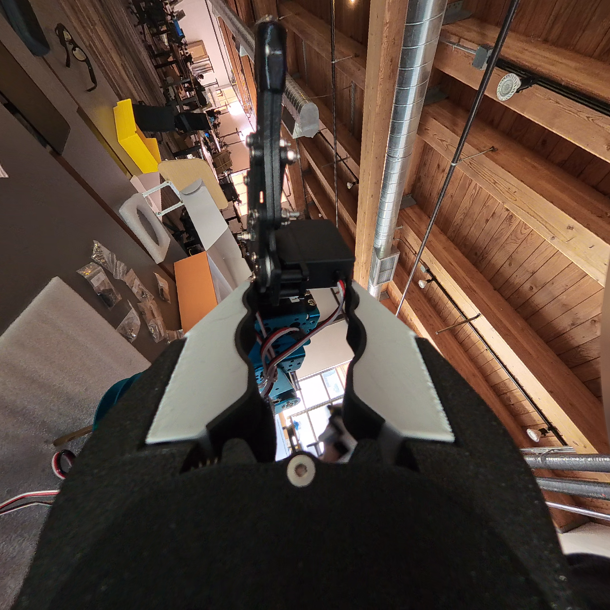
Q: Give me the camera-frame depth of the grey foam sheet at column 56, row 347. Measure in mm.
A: 254
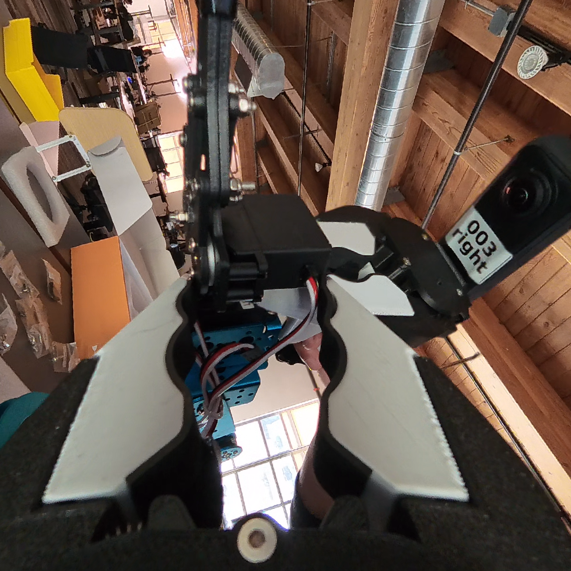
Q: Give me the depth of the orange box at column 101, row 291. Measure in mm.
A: 552
